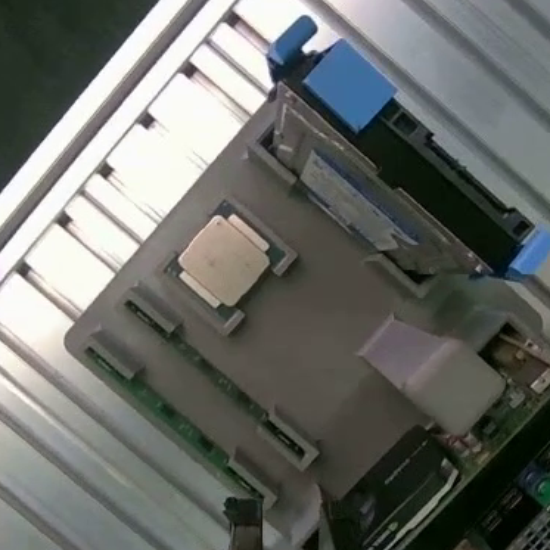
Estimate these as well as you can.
Excluding the object nearer the right edge of the view, which one remains, the blue carrier at 381,195 or the silver-lidded processor at 226,257?
The silver-lidded processor

If the camera rolled a half turn around its lens axis, which side of the image would the blue carrier at 381,195 be on, right or left?
Left

If a loop walks image rows from top to bottom, which of the silver-lidded processor at 226,257 or the ram at 180,423 does it hit last?
The ram

To find the ram at 180,423 in a copy of this photo flipped top-to-bottom, should you look on the left or right?
Left

Considering only the silver-lidded processor at 226,257 and the blue carrier at 381,195, is the silver-lidded processor at 226,257 in the background or the foreground?
The background

